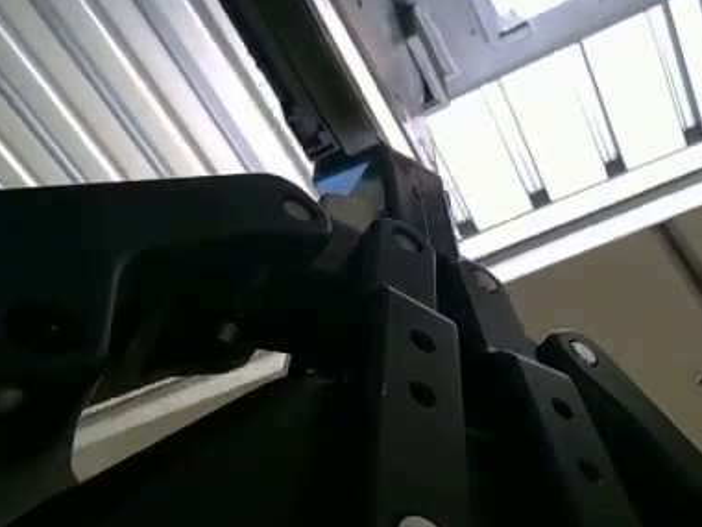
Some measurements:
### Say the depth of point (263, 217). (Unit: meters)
It's roughly 0.104 meters from the lens.

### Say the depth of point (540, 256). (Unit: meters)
It's roughly 0.375 meters from the lens.

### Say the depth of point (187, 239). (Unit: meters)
It's roughly 0.093 meters from the lens.

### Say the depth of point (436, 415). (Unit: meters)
It's roughly 0.082 meters from the lens.

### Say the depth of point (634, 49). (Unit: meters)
It's roughly 0.315 meters from the lens.

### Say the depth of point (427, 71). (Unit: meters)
It's roughly 0.296 meters from the lens.

